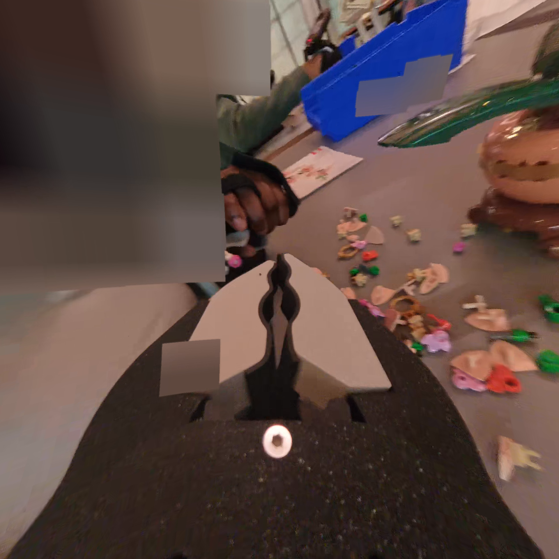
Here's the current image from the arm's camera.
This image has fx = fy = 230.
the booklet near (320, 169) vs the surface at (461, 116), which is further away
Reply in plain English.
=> That's the booklet near (320, 169).
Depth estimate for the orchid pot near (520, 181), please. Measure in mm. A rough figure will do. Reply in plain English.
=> It's roughly 136 millimeters from the lens.
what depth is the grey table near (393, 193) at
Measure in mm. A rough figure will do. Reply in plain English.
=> Roughly 283 millimeters.
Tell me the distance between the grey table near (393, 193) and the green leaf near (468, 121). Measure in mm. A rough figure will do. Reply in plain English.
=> Roughly 170 millimeters.
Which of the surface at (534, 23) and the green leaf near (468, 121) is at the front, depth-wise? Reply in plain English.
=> The nearer one is the green leaf near (468, 121).
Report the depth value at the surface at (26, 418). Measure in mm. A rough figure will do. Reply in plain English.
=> Somewhere near 152 millimeters.
